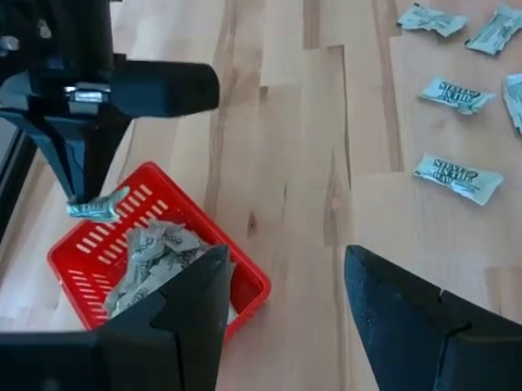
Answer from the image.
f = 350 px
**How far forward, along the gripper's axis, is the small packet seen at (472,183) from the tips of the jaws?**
about 0.152 m

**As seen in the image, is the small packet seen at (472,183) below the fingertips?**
no

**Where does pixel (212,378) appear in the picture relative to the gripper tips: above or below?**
below

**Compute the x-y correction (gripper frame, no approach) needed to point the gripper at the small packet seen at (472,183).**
right by 0.150 m, down by 0.022 m

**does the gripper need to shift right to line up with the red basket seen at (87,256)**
no

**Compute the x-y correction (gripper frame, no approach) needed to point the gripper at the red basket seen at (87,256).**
left by 0.153 m, down by 0.091 m

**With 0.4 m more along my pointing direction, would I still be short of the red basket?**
no

